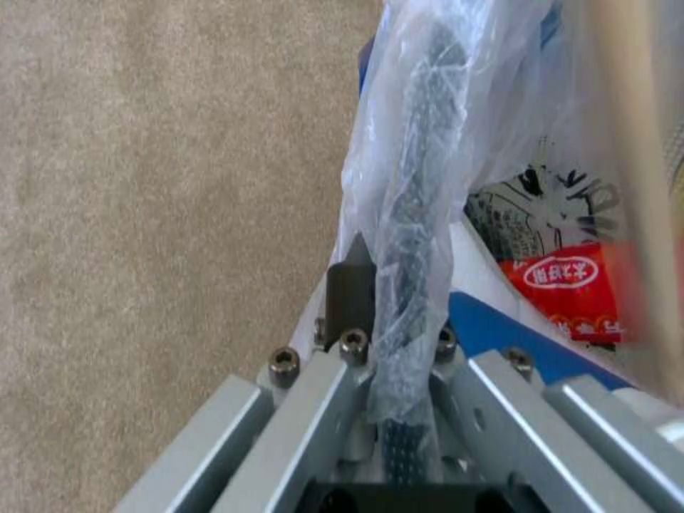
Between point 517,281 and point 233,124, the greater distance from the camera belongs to point 233,124.
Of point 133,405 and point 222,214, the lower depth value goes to point 133,405.
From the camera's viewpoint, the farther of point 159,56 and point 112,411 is point 159,56.
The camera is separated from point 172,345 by 42.7 cm.
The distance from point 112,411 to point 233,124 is 31.8 cm.
